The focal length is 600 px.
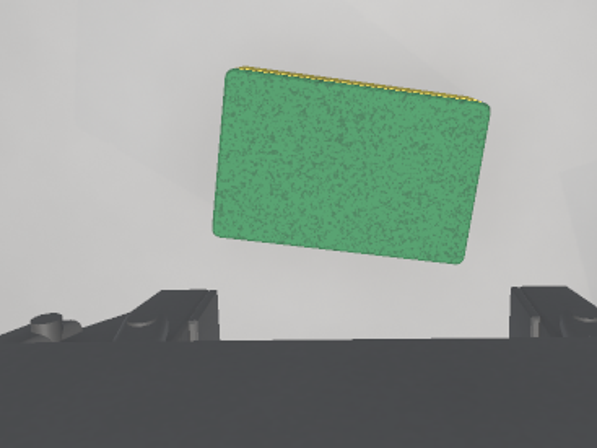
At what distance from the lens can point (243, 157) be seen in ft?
0.74

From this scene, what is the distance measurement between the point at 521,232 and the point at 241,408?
23.5 cm

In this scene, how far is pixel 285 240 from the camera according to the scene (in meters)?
0.23

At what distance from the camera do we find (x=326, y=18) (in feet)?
0.78

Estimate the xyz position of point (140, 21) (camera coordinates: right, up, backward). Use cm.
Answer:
(-6.2, 8.1, -24.4)

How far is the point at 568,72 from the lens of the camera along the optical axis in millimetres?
238

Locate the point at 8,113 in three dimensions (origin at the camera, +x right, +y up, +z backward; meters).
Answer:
(-0.117, 0.046, -0.258)

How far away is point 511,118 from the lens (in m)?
0.24

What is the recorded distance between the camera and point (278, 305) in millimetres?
276

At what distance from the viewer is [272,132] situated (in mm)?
223

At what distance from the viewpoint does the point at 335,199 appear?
9.00 inches
